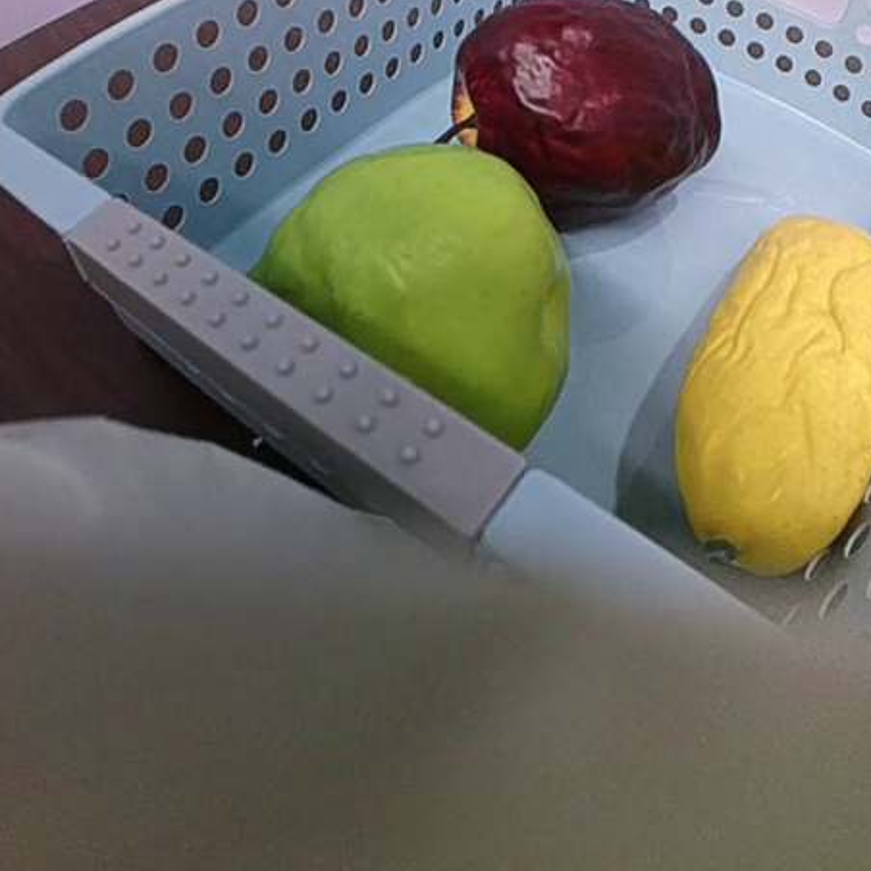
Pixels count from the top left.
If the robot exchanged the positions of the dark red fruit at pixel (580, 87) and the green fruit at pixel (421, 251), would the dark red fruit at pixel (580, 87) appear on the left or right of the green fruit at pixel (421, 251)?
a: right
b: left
b
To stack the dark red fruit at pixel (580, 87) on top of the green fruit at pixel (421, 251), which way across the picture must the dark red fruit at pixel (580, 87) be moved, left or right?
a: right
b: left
b
